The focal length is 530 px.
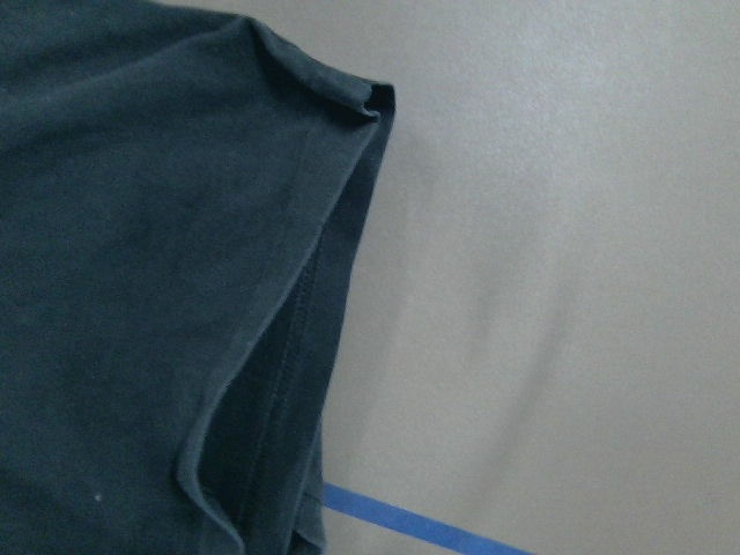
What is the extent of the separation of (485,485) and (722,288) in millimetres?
143

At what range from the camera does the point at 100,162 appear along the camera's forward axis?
21.9 centimetres

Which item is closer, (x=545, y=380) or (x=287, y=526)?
(x=287, y=526)

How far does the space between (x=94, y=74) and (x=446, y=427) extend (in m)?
0.211

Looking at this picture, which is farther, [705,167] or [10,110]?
[705,167]

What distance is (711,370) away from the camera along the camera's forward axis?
0.811ft

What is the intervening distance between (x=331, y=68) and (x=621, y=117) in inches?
5.32

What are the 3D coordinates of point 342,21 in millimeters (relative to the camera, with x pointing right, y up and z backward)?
(-13, 114, -239)

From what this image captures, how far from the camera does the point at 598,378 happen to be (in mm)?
243

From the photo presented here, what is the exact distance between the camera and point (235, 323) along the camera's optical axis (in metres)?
0.215

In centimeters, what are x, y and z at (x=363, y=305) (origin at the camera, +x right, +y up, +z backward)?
(-0.3, -1.3, -23.4)

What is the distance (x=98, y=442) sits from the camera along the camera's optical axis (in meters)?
0.206

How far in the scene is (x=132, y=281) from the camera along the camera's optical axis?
21.7 centimetres

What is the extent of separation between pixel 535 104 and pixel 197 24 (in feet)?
0.501

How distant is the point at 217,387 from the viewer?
210 millimetres

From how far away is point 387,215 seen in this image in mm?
236

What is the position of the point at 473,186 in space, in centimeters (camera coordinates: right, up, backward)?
(4.6, 4.0, -24.0)

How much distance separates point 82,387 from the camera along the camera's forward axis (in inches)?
8.26

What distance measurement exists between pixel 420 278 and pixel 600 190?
3.67 inches

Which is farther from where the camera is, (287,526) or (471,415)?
(471,415)

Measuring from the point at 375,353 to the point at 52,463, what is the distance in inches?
5.24
